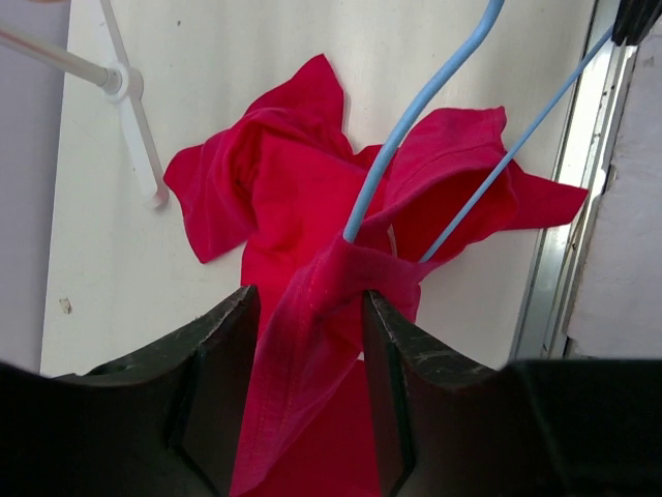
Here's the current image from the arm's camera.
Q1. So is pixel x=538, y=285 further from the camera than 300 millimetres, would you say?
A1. yes

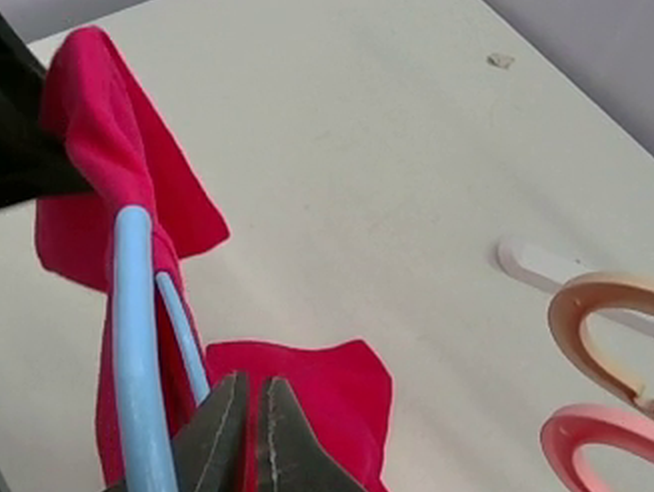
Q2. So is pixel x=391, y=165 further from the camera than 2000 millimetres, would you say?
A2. no

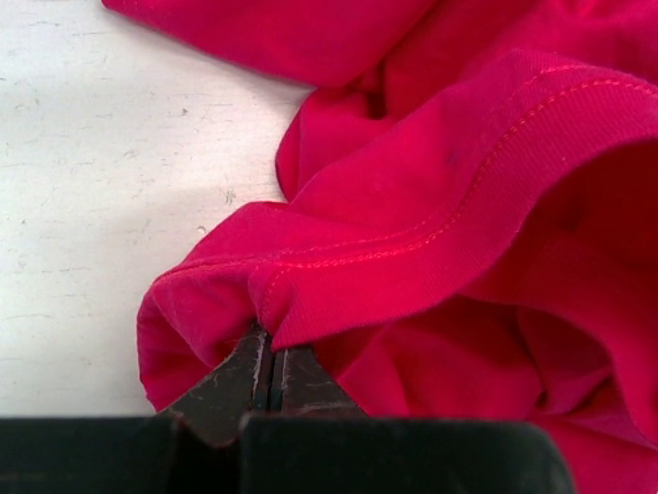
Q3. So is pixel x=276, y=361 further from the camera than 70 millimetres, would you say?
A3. yes

